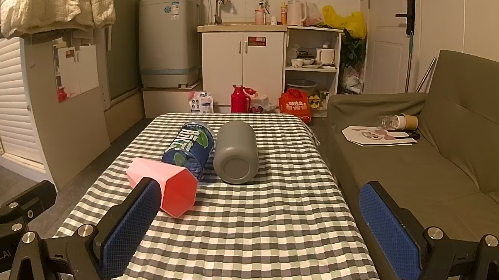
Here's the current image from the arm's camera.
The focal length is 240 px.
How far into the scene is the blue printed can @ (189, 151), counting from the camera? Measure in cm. 32.5 centimeters
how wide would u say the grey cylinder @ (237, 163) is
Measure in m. 0.063 meters
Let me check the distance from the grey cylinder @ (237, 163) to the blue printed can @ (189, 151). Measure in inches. 2.8 inches
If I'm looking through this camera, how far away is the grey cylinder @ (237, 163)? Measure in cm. 34.0 centimeters
